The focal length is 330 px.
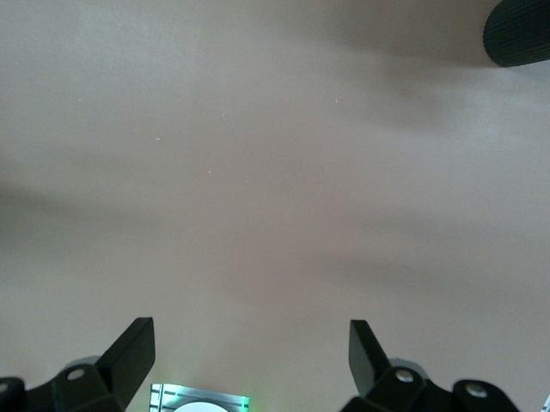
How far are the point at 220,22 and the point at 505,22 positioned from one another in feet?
1.254

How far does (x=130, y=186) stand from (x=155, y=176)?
0.047 metres

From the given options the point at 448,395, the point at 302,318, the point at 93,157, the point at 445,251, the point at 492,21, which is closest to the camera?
the point at 448,395

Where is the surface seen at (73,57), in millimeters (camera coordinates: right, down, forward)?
(-305, -225, 493)

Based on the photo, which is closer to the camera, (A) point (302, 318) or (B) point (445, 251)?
(B) point (445, 251)

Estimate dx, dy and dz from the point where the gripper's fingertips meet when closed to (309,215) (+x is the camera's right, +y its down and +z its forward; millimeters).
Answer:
(65, -46, 392)

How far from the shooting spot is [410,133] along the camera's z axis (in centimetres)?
51.6

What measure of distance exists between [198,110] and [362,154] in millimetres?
265

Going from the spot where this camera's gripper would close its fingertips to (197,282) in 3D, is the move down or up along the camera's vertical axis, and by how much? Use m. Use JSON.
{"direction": "down", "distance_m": 0.075}

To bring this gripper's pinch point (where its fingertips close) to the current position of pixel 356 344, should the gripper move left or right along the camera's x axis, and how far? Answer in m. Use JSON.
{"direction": "right", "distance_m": 0.043}

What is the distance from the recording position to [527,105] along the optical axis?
0.502m

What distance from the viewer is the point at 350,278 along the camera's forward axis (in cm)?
58.6

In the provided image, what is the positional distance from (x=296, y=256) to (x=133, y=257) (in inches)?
11.21

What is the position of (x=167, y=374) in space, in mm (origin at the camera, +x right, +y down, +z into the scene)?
(-217, 330, 650)

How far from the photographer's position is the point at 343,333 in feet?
2.024

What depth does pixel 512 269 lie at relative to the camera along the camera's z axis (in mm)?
576

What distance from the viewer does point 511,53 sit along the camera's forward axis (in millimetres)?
438

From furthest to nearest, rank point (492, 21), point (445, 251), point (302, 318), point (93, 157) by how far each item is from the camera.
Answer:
point (302, 318), point (445, 251), point (93, 157), point (492, 21)

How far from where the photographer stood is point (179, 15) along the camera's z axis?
1.562 feet

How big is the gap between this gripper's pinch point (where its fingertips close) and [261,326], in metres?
0.480

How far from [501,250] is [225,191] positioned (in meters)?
0.481

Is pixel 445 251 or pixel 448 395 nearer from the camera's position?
pixel 448 395

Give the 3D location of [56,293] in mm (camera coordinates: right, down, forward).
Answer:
(-405, 157, 603)

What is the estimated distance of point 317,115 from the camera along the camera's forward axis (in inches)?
20.12

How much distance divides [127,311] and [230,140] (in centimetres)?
37.1

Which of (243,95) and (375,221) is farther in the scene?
(375,221)

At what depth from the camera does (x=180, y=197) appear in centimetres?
55.0
